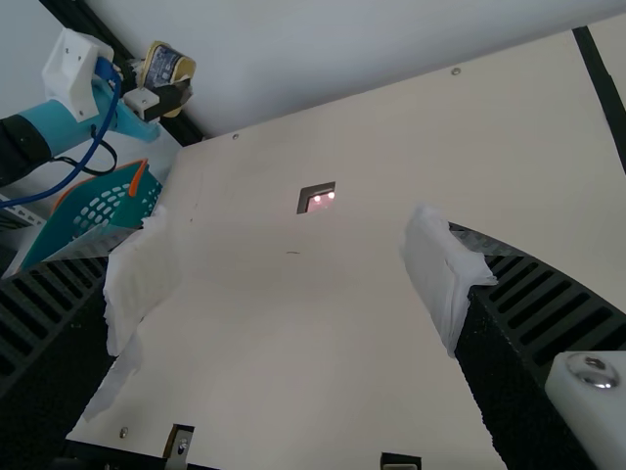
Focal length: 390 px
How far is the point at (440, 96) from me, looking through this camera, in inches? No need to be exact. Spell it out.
twenty-three inches

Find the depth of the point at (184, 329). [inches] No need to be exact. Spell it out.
twenty-three inches

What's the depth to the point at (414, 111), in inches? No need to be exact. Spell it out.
twenty-three inches

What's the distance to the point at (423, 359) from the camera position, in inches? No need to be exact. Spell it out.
sixteen inches

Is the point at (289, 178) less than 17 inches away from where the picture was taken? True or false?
false

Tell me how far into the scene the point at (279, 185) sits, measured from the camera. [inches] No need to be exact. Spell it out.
twenty-six inches

